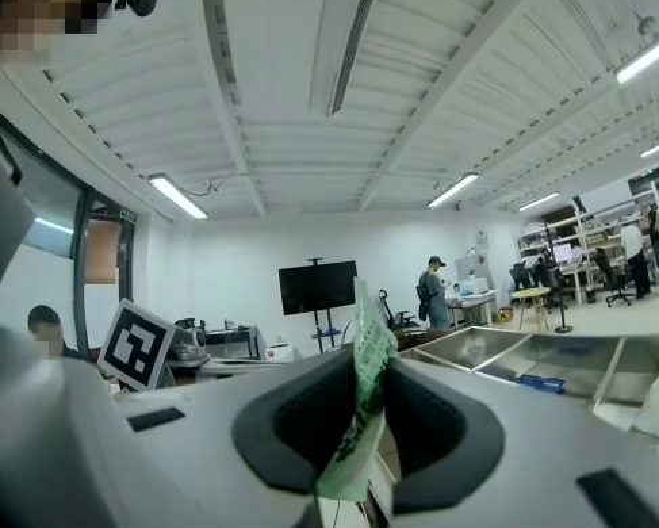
distance camera the spot at pixel (306, 335)
=> 343 centimeters, roughly.
please estimate depth for the spot at pixel (297, 210)
=> Estimated at 371 centimeters.
Does the spot at pixel (509, 114) appear closer to the camera than the spot at pixel (298, 324) in this picture? Answer yes or no.
=> Yes
Estimate the camera's range to the spot at pixel (414, 88).
=> Close to 135 centimeters.
Farther one, the spot at pixel (359, 237) or the spot at pixel (309, 91)?
=> The farther one is the spot at pixel (359, 237).
